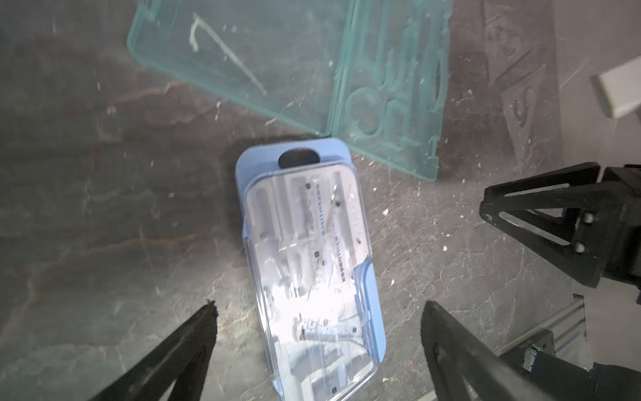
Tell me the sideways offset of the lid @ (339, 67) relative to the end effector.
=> Right: 2.0 centimeters.
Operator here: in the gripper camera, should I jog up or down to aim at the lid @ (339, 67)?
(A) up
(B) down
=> A
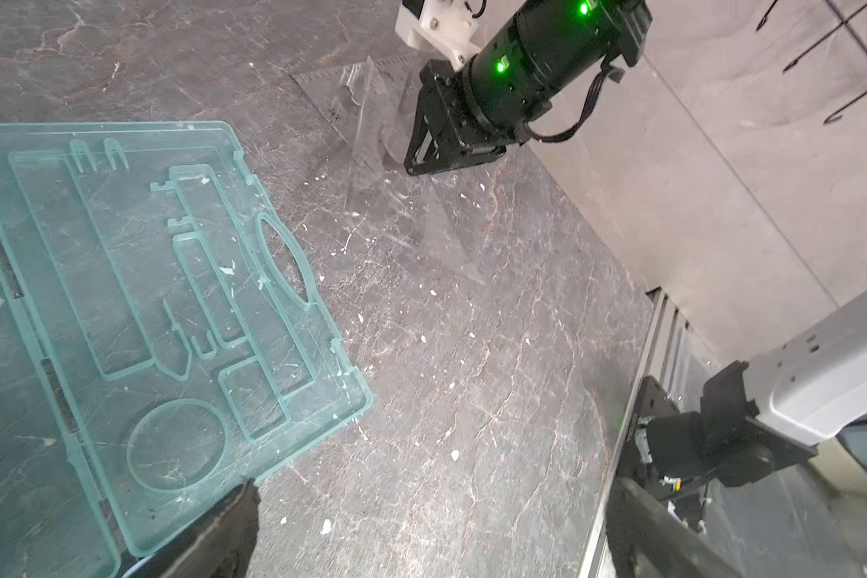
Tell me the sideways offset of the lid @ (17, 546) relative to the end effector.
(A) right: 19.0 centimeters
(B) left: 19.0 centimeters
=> B
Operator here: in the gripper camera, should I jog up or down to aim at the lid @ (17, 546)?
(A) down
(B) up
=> A
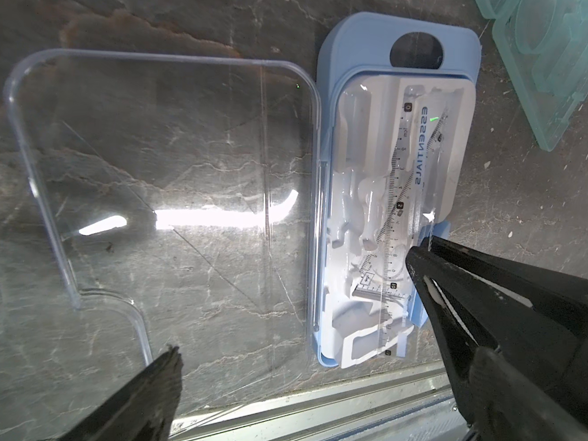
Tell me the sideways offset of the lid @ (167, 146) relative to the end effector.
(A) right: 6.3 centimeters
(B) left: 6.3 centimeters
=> B
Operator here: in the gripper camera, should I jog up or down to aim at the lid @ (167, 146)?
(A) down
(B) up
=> B
